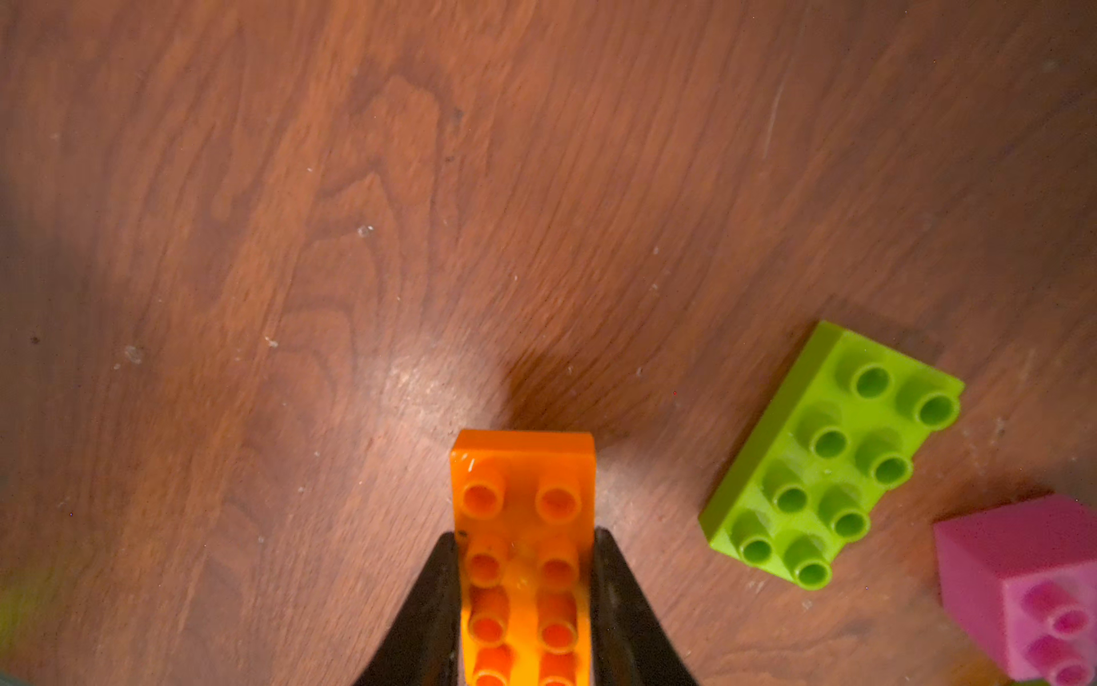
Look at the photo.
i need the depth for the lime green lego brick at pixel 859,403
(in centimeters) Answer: About 9.3 centimeters from the camera.
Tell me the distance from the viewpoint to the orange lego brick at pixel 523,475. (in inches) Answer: Maybe 3.2 inches.
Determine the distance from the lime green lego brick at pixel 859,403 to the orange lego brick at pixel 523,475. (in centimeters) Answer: I get 8.3 centimeters.
